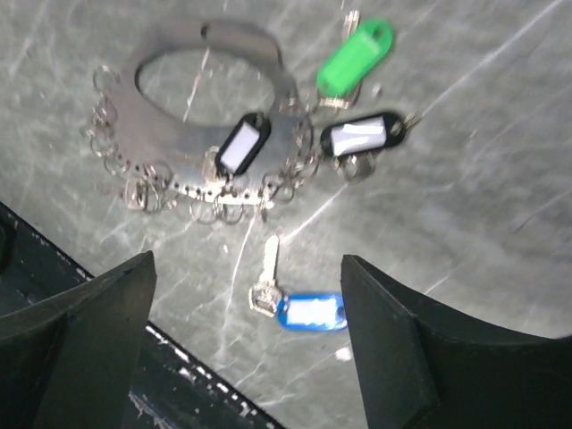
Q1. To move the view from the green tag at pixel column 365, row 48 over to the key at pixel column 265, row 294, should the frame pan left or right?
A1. left

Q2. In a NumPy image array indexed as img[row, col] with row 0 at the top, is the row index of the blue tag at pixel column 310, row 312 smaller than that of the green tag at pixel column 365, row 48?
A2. no

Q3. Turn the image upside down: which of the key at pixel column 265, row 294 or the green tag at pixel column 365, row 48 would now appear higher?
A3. the key

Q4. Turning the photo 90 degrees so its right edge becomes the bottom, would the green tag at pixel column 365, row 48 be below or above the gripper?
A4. below

